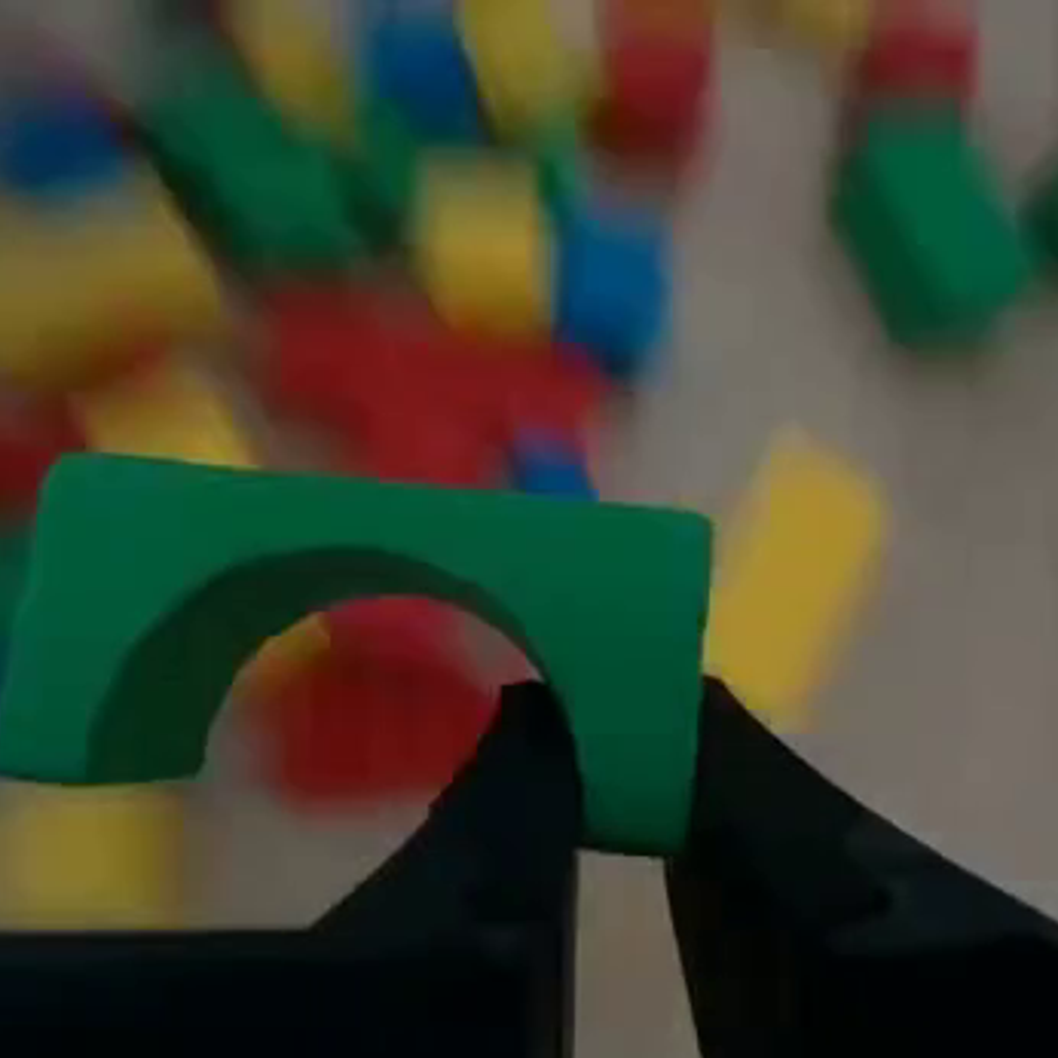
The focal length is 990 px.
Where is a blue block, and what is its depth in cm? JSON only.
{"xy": [610, 319], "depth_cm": 25.8}
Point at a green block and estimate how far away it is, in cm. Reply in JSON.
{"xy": [924, 218], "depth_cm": 26.1}
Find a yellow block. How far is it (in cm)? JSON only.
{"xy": [59, 285], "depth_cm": 24.2}
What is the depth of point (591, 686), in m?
0.087
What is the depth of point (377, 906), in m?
0.061
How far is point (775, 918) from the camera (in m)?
0.067
